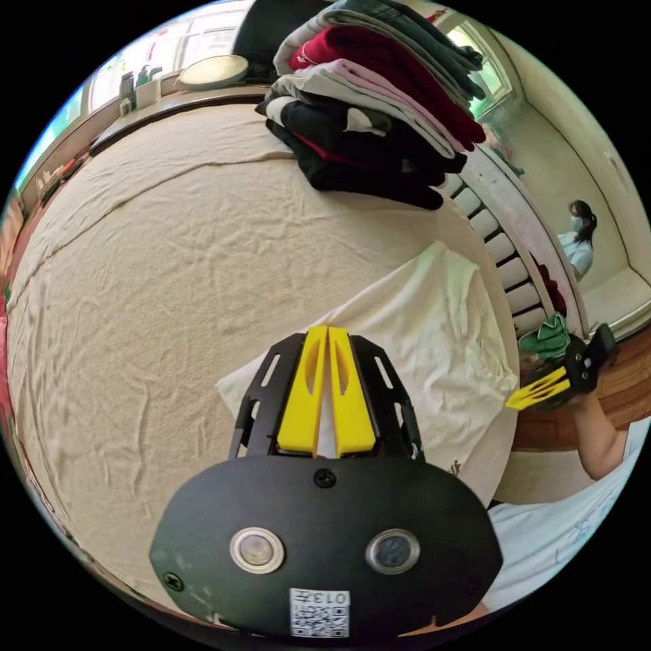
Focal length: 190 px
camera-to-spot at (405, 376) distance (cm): 21.8
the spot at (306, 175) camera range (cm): 26.0
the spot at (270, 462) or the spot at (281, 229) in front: spot at (270, 462)
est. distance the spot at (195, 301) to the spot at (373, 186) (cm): 34.7
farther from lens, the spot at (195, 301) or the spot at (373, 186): spot at (373, 186)
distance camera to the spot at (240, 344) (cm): 17.4
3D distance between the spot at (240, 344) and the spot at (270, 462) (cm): 14.5
